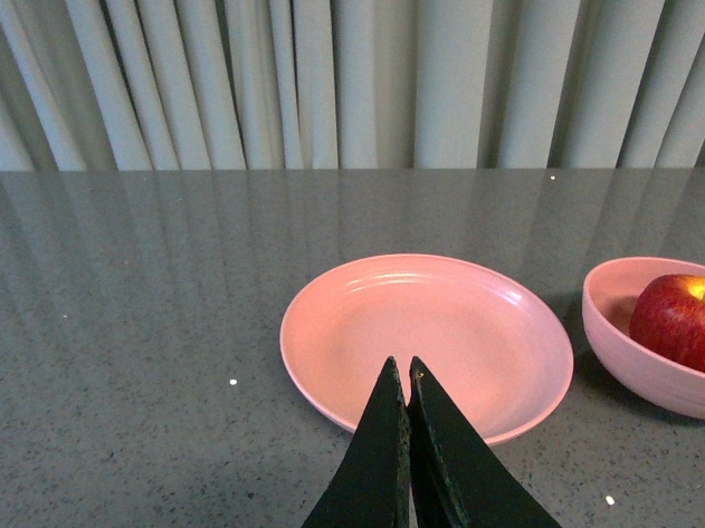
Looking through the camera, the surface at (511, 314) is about 0.341 meters away.
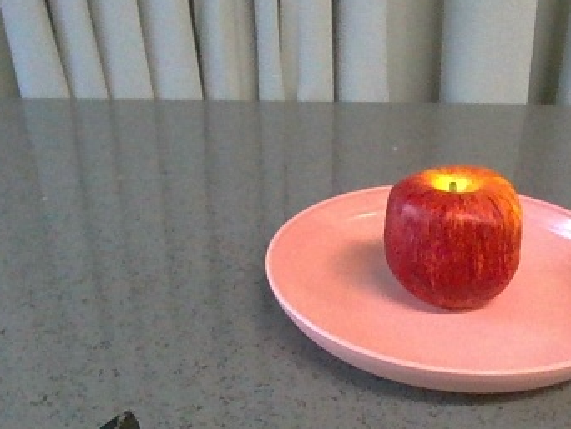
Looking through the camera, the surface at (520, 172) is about 0.536 meters away.
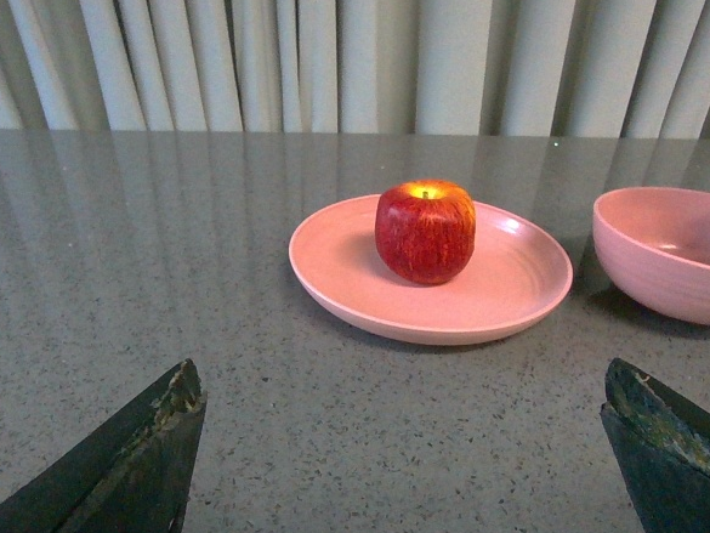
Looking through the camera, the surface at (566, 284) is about 0.305 meters away.
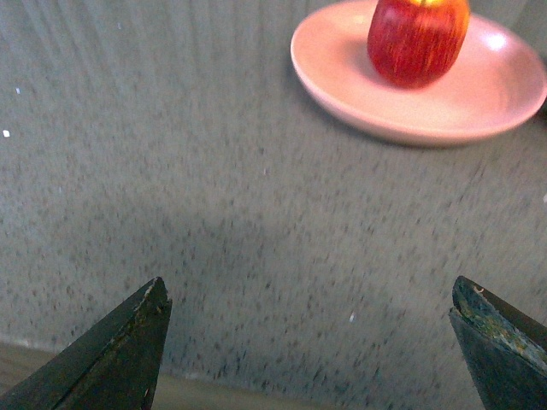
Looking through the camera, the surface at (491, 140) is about 0.250 meters away.
